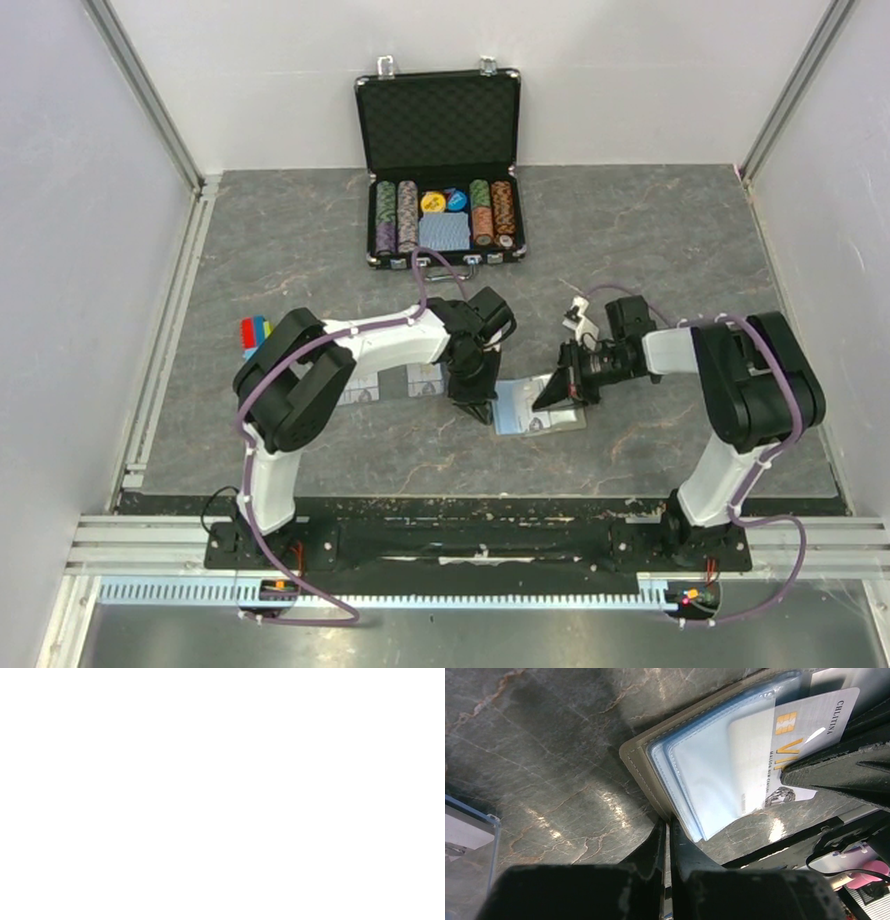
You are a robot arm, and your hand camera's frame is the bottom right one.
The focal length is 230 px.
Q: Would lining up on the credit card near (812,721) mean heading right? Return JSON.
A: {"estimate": true}
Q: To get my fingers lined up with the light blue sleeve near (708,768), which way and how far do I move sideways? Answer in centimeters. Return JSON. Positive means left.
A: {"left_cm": -2.0}
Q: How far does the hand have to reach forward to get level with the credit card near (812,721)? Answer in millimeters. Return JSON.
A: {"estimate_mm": 13}
